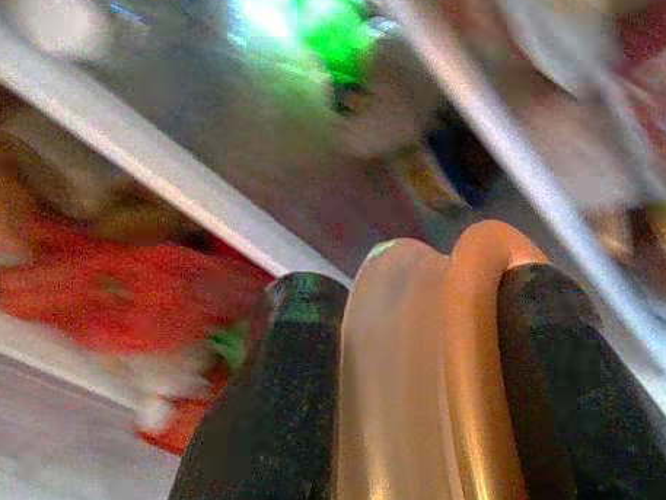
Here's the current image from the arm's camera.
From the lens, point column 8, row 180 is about 42 cm away.
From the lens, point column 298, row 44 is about 54 cm away.
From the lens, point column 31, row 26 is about 26 cm away.
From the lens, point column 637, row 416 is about 6 cm away.
